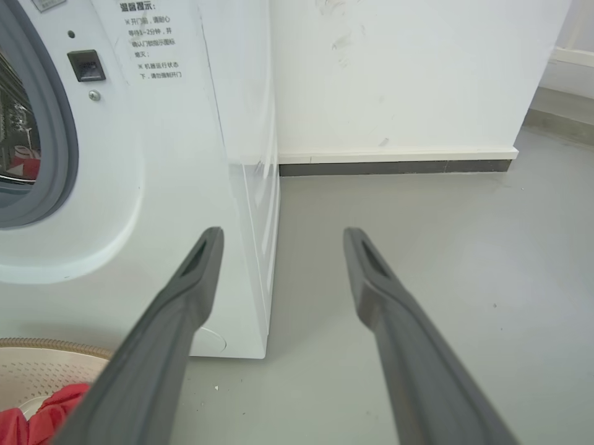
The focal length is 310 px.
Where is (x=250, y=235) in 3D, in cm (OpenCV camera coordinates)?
(-5.3, 1.4, 34.3)

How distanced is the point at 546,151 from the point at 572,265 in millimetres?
510

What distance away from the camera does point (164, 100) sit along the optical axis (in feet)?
0.716

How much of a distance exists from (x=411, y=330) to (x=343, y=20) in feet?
2.584

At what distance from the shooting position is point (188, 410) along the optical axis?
0.472 metres

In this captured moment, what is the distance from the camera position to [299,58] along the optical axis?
29.28 inches

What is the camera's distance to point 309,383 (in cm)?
50.4

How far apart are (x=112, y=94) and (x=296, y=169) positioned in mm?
746

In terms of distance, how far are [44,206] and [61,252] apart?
8.0 centimetres

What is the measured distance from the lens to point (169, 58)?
0.654 ft

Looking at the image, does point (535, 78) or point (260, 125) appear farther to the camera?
point (535, 78)

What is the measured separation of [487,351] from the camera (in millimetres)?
537

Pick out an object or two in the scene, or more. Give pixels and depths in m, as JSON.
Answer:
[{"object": "black latch socket", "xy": [85, 65], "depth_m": 0.219}]

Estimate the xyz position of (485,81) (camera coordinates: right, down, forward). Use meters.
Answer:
(0.467, -0.350, 0.763)

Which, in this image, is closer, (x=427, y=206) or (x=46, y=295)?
(x=46, y=295)

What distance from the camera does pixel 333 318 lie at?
1.947 feet

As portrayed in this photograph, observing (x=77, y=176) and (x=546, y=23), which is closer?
(x=77, y=176)

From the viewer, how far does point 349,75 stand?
2.519 ft
